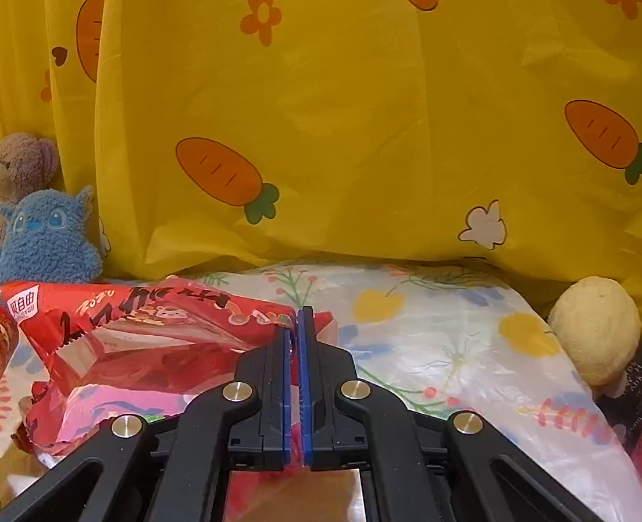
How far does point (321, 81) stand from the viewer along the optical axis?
0.367m

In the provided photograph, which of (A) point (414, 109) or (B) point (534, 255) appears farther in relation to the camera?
(B) point (534, 255)

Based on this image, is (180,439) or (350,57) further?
(350,57)

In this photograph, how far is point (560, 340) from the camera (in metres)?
0.376

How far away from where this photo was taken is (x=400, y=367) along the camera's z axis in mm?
339

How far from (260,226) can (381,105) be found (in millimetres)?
256

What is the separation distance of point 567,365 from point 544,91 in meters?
0.348

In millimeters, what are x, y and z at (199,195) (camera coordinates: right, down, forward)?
(-179, -96, 502)

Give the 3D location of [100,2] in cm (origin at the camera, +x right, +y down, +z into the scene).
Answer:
(-31.6, -37.4, 34.7)

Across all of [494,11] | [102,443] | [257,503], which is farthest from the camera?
[494,11]

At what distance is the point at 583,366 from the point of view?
34.4 cm

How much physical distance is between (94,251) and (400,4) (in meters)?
0.508

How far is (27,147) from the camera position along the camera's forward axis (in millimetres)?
473

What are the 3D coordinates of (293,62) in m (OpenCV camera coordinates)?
(-0.029, -0.233, 0.377)

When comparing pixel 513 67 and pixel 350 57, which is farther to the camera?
pixel 513 67

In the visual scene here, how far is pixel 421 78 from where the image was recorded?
1.027 ft

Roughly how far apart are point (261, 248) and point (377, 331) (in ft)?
0.747

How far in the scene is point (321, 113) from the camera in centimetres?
38.7

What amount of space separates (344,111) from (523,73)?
0.863 feet

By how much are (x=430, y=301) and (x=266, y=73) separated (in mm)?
351

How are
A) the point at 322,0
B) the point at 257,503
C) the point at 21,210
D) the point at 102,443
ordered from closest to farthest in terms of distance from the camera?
the point at 102,443 < the point at 257,503 < the point at 322,0 < the point at 21,210

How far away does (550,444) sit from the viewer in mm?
226

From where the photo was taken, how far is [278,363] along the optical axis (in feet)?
0.312
